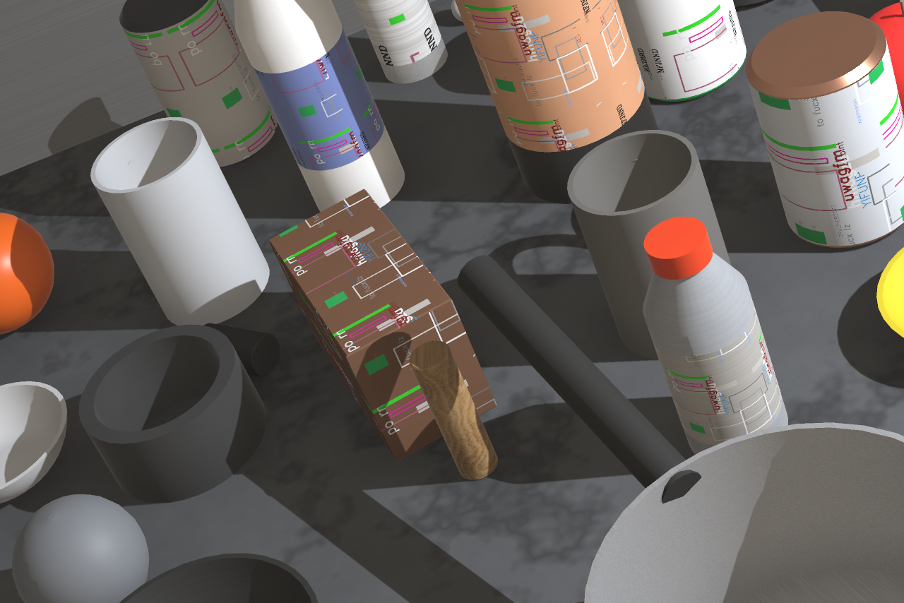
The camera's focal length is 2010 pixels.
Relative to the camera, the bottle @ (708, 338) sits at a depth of 945 mm.
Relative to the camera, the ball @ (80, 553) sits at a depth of 1014 mm.
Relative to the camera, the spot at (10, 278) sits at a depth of 1249 mm.
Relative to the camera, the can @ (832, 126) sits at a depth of 1036 mm.
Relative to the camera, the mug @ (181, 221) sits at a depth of 1180 mm.
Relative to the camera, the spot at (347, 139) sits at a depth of 1230 mm.
